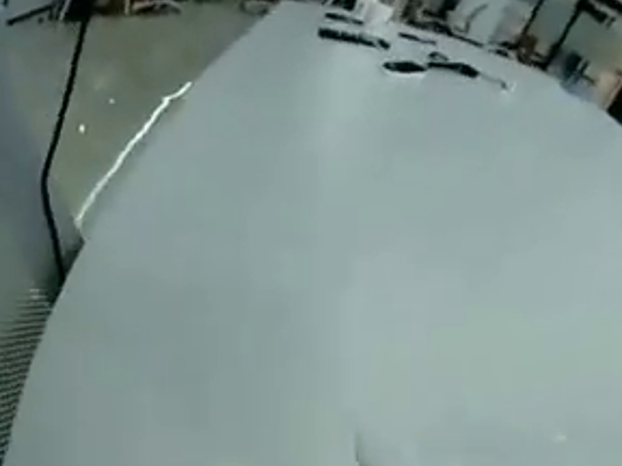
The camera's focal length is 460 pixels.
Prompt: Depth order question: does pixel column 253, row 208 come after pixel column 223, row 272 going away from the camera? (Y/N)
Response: Y

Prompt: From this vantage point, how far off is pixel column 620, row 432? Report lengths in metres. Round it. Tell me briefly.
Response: Depth: 0.22 meters.

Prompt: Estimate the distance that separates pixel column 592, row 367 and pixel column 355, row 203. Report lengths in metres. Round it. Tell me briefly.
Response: Around 0.23 meters.

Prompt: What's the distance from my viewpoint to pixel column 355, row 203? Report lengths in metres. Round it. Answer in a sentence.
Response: Its depth is about 0.38 meters.

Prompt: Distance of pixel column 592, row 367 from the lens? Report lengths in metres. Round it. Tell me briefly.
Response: 0.27 meters, roughly.

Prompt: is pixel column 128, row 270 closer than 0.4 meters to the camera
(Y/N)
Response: Y

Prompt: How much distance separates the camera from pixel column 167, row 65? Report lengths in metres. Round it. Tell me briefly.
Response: Maybe 3.36 meters.

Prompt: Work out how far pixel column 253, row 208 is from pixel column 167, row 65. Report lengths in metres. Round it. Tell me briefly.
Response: approx 3.49 meters

